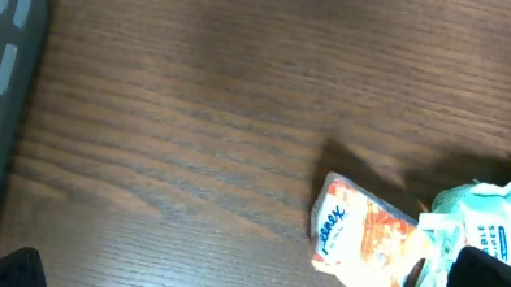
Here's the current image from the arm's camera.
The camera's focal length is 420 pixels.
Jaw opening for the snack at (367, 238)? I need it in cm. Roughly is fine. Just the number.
6

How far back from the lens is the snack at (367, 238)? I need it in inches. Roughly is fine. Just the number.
9

